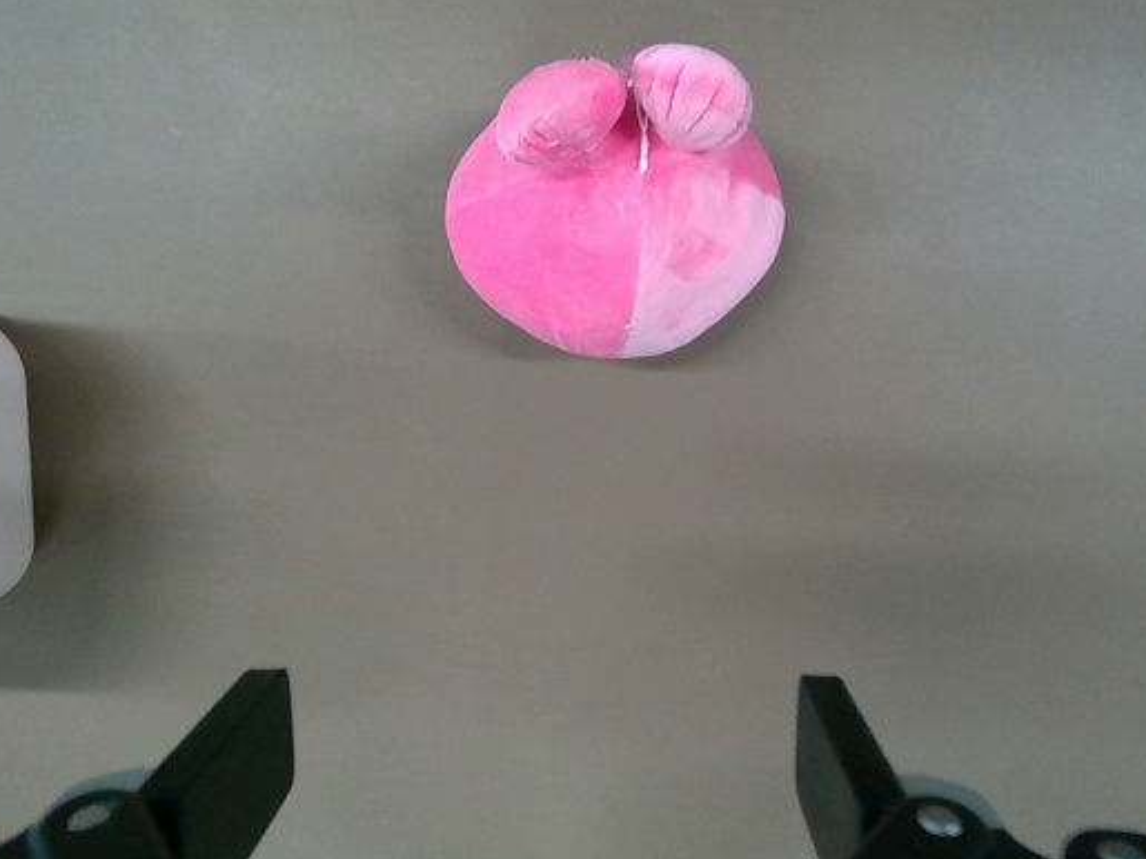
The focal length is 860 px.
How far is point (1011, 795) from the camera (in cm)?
61.3
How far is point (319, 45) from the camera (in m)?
0.526
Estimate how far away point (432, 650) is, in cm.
58.8
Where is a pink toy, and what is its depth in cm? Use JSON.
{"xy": [617, 203], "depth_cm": 40.2}
